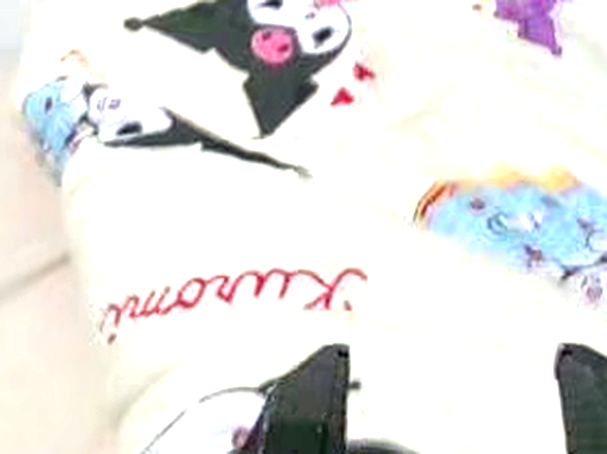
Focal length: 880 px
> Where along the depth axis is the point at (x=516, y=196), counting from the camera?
63 cm
